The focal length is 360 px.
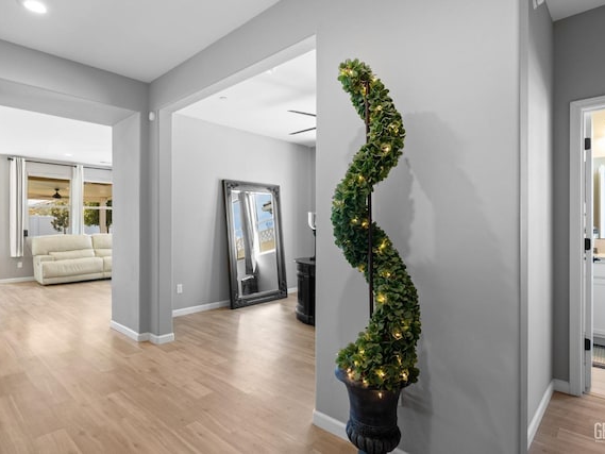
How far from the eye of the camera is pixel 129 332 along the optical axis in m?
3.93

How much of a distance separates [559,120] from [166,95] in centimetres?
347

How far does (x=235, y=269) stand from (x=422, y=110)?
163 inches

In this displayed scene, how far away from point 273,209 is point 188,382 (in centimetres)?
364

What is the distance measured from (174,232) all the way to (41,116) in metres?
2.41

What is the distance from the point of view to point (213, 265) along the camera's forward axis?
5350 millimetres

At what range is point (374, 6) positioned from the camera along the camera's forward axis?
6.48ft

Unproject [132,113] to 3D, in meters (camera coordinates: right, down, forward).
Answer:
(-1.83, -1.22, 3.84)

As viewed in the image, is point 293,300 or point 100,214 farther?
point 100,214

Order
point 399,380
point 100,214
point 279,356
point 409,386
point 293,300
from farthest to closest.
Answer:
point 100,214, point 293,300, point 279,356, point 409,386, point 399,380

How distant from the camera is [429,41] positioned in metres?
1.76

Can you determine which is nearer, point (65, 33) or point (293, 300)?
point (65, 33)

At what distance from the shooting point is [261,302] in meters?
5.64

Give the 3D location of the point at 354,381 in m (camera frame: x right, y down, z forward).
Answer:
(0.22, 0.65, 1.53)

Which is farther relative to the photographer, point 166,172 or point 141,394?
point 166,172

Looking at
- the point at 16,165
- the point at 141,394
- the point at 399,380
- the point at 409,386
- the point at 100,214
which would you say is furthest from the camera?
the point at 100,214

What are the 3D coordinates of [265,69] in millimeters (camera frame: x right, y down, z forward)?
(-289, -1215, 2782)

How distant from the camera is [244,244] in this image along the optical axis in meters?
5.55

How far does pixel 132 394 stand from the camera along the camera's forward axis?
8.55 feet

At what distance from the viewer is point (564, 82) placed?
2701 millimetres

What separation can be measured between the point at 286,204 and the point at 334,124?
440 cm

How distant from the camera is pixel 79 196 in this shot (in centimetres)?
863

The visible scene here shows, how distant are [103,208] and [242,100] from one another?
21.9 feet
